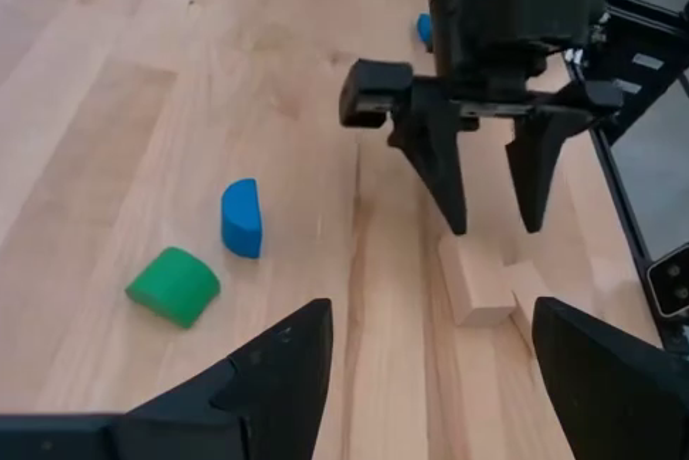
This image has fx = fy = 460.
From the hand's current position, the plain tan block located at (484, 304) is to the right.
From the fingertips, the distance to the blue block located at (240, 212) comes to seventeen centimetres.
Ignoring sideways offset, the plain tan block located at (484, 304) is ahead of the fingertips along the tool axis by fifteen centimetres.
